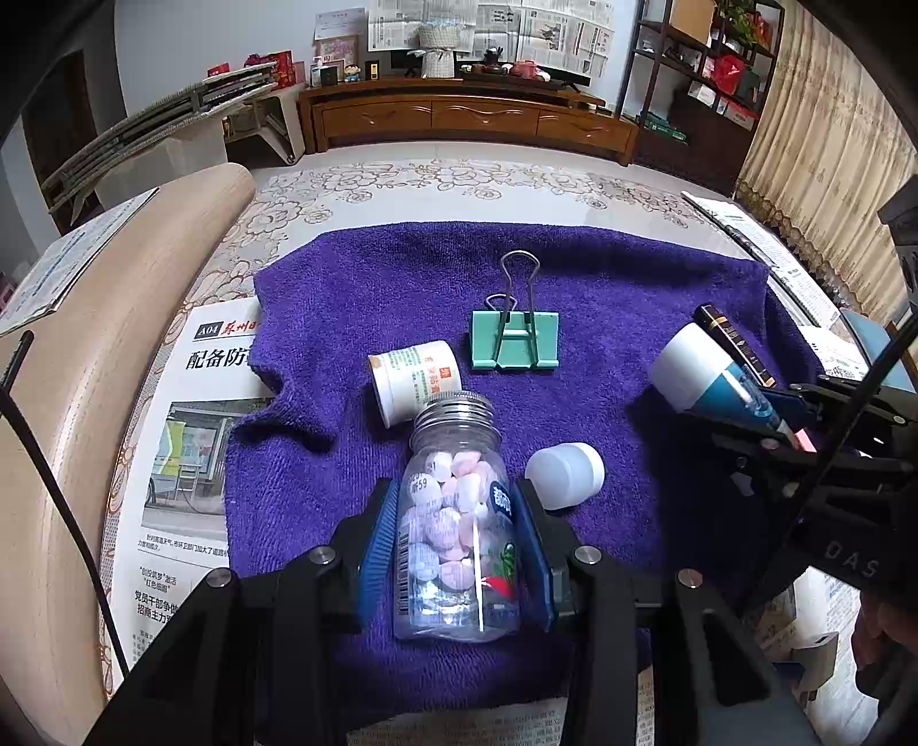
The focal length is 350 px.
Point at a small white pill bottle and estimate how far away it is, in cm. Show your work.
Location: (415, 379)
Edge pixels: (376, 392), (458, 373)
Apparent span = sqrt((458 - 376)**2 + (392 - 373)**2) = 84 px
True span ~ 3.1 cm
Distance = focal length * true span / apparent span = 350 * 3.1 / 84 = 12.9 cm
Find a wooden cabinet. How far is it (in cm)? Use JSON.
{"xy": [471, 115], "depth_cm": 136.6}
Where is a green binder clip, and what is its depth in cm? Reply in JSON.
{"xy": [515, 339], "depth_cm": 15.9}
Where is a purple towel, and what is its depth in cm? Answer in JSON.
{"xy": [603, 287], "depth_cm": 20.3}
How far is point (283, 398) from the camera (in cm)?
10.0
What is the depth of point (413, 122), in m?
1.377
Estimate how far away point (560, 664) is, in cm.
8.9
